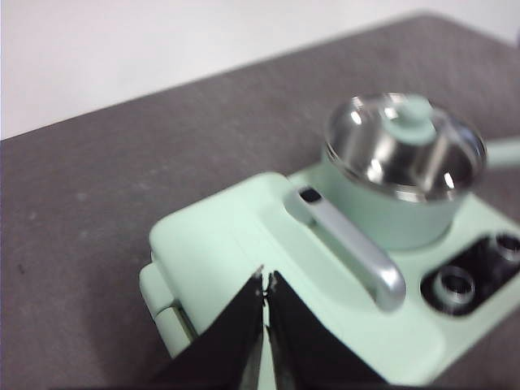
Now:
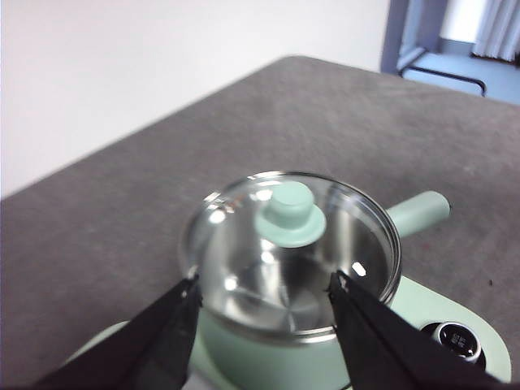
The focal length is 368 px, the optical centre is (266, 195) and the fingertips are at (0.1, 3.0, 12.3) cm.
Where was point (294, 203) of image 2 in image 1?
[417, 113]
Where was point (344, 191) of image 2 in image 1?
[452, 121]
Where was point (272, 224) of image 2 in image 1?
[396, 126]
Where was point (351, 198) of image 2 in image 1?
[456, 127]
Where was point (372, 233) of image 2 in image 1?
[464, 154]
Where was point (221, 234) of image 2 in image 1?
[354, 134]
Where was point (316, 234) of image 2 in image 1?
[426, 139]
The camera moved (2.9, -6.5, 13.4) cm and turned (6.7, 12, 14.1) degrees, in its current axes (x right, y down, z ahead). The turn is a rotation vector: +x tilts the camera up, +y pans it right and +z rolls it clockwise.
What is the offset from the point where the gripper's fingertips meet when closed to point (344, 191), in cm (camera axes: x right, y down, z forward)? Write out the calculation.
Match in image 1: (452, 121)
Lens distortion: small
Without the rotation = (452, 121) rotated by (-6.7, -12, -14.1) degrees = (345, 138)
Parallax in y = 138 - 191 = -53 px
Pixels from centre = 138 - 195 = -57 px
Depth = (focal length * move down - pixels from centre * move ahead) / parallax = (368 * (-6.5) - (-57) * 13.4) / (-53) = (-2392 - (-763.8)) / (-53) = -1628.2 / (-53) = 30.7 cm
Right of the camera = (x - centre x) * depth / focal length = (344 - 266) * 30.7 / 368 = 6.5 cm
Down from the camera = (y - centre y) * depth / focal length = (191 - 195) * 30.7 / 368 = -0.3 cm
Offset = (right, down, depth) - fingertips = (6.5, -0.3, 30.7) - (0.1, 3.0, 12.3) = (6.4, -3.3, 18.4) cm
Would closing now pinch that exact spot? no
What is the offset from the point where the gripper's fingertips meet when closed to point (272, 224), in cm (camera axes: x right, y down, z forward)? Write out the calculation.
Match in image 1: (396, 126)
Lens distortion: small
Without the rotation = (396, 126) rotated by (-6.7, -12, -14.1) degrees = (299, 153)
Parallax in y = 153 - 224 = -71 px
Pixels from centre = 153 - 195 = -42 px
Depth = (focal length * move down - pixels from centre * move ahead) / parallax = (368 * (-6.5) - (-42) * 13.4) / (-71) = (-2392 - (-562.8)) / (-71) = -1829.2 / (-71) = 25.8 cm
Right of the camera = (x - centre x) * depth / focal length = (272 - 266) * 25.8 / 368 = 0.4 cm
Down from the camera = (y - centre y) * depth / focal length = (224 - 195) * 25.8 / 368 = 2.0 cm
Offset = (right, down, depth) - fingertips = (0.4, 2.0, 25.8) - (0.1, 3.0, 12.3) = (0.3, -1.0, 13.5) cm
Would closing now pinch that exact spot? no
